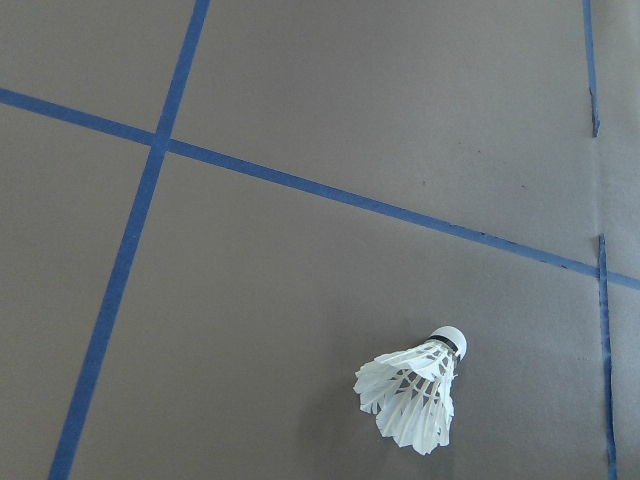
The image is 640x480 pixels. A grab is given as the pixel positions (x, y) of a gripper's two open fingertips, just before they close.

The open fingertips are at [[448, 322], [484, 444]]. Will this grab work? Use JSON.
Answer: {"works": false, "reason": "slips"}

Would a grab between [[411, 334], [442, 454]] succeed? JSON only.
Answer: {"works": true}

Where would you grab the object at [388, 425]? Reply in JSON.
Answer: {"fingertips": [[407, 332], [450, 453]]}

